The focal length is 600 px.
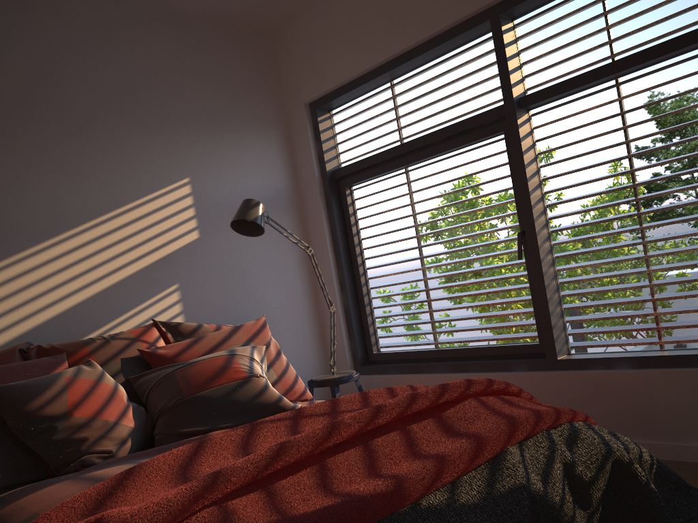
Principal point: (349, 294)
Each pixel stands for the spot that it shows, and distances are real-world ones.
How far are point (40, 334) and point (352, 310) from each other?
197 centimetres

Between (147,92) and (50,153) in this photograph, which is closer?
(50,153)

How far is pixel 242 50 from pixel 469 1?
1.66m

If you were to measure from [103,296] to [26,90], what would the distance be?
1.13 meters

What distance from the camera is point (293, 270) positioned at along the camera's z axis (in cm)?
422

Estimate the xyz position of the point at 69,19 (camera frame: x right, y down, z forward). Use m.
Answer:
(-1.54, -1.52, 3.33)

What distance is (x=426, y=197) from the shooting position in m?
3.77

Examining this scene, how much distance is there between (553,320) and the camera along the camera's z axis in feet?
10.4

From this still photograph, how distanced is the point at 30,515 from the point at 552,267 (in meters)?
2.61

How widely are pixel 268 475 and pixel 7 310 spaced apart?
2.03 m

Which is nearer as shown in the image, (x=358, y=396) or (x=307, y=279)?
(x=358, y=396)

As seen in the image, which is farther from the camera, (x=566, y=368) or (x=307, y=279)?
(x=307, y=279)

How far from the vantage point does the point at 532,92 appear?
3.19 meters

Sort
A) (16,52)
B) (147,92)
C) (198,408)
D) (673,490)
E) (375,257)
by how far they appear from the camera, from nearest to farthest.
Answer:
(673,490)
(198,408)
(16,52)
(147,92)
(375,257)

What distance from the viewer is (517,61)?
3.21 m

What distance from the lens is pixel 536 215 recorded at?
3168 millimetres

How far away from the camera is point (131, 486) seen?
1.62 meters

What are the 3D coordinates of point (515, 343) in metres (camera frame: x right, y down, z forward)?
(0.95, 0.28, 3.45)

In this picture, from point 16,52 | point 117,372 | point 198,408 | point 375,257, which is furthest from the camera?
point 375,257

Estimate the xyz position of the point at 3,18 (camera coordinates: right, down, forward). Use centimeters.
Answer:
(-177, -142, 310)

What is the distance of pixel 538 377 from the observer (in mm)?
3186

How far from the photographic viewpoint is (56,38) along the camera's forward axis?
10.7 feet

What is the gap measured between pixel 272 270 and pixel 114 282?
1.09m
